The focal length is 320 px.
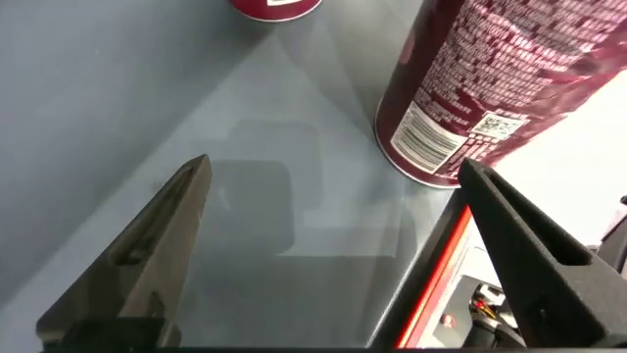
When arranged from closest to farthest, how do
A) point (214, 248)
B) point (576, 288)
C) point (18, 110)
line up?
point (576, 288) → point (214, 248) → point (18, 110)

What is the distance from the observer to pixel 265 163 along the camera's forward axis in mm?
153

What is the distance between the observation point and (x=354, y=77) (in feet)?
0.560

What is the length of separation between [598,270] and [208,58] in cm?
18.3

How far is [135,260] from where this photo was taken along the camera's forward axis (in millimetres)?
79

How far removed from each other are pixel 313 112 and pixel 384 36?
6.4 centimetres

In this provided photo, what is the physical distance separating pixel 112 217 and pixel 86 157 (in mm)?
35

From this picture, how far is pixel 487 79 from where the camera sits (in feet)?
0.293

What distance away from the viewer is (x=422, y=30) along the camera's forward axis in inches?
3.97

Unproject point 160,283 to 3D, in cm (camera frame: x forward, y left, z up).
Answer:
(8.2, 3.9, -2.6)

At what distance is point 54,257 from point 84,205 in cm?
2.4

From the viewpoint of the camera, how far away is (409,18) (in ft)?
0.614

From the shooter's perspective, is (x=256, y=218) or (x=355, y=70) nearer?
(x=256, y=218)

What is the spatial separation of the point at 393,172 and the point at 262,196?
6.3 cm

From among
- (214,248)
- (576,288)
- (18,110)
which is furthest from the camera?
(18,110)

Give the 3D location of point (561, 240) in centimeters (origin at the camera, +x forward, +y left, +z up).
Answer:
(8.5, -6.6, -1.5)

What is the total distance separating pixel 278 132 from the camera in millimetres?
159

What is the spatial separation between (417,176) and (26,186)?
0.182 m

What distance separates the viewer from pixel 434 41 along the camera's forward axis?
96mm

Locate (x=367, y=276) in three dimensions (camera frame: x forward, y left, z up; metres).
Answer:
(0.137, -0.023, -0.040)

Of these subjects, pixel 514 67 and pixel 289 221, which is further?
pixel 289 221

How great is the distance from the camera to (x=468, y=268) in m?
0.143

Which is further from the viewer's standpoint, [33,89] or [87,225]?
[33,89]
